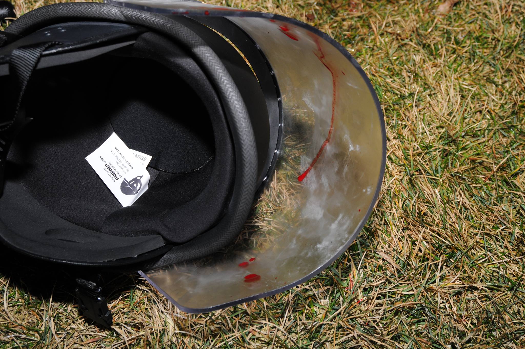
[request] how big is the black plastic buckle lengthwise
[reply] Around 0.055 m.
[request] I'd like to know the distance between the black plastic buckle at (x=93, y=301) and the white label inside helmet at (x=121, y=169).
[reply] Around 0.147 m.
[request] Estimate the black plastic buckle's real width, not how big it looks in the image.
[reply] Around 0.026 m.
[request] Tell me if the white label inside helmet would slide into a 0.08 m opening without touching the sides.
[reply] Yes.
